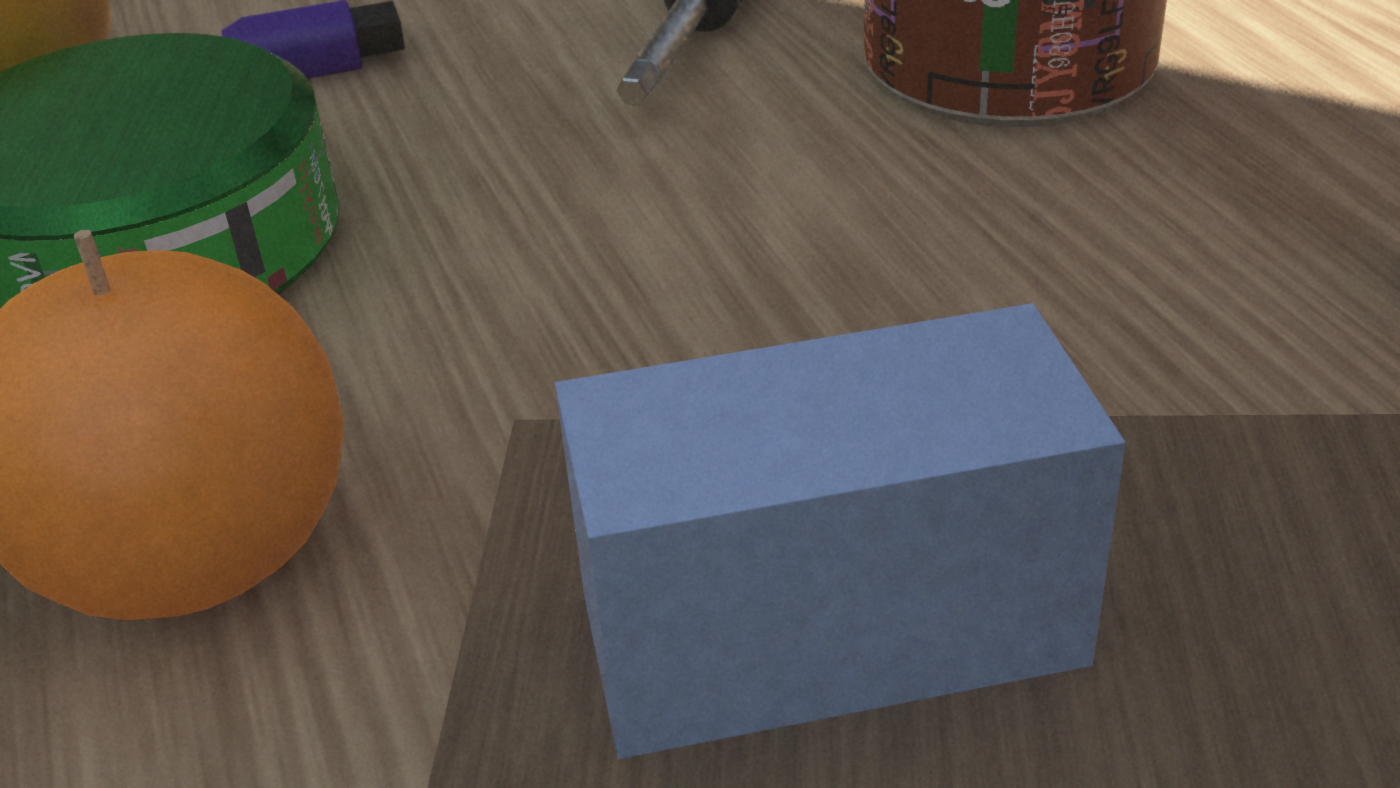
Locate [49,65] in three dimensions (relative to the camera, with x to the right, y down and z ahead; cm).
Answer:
(-14.6, -7.4, 35.2)

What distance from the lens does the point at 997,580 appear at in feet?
0.741

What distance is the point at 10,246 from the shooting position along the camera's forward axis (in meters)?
0.304

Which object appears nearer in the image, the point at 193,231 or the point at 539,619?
the point at 539,619

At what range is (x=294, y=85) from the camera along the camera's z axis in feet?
1.110

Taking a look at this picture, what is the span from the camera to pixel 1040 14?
0.355 meters

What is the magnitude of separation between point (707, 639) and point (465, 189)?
17.8 cm

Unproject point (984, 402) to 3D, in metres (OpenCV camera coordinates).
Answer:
(0.040, 0.001, 0.223)

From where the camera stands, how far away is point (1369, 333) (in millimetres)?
306

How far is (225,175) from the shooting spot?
1.023ft

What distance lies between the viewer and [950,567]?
0.729ft

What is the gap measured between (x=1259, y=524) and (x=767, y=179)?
14.6 centimetres

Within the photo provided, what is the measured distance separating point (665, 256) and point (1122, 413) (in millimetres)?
105

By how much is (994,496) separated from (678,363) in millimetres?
51

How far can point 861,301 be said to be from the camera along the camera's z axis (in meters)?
0.324

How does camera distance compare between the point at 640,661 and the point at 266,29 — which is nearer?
the point at 640,661

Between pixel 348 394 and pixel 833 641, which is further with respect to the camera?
pixel 348 394
